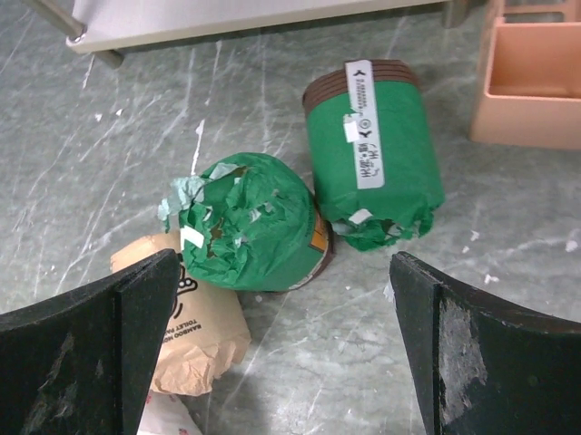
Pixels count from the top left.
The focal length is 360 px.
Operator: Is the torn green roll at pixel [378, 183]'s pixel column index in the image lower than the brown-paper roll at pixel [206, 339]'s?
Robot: no
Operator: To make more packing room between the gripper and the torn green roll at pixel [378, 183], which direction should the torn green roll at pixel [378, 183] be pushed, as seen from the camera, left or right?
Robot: right
